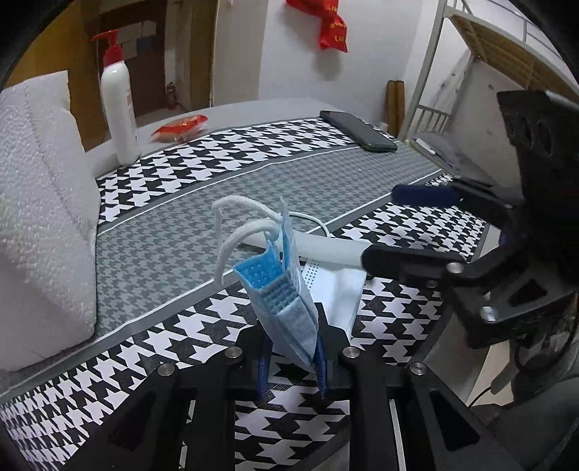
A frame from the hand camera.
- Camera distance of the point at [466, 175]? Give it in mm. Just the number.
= 1058
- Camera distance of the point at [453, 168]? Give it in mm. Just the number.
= 1076
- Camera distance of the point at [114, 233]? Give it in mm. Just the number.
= 157
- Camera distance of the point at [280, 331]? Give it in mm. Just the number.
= 75
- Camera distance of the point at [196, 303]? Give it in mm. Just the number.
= 134
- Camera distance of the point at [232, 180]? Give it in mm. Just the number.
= 217
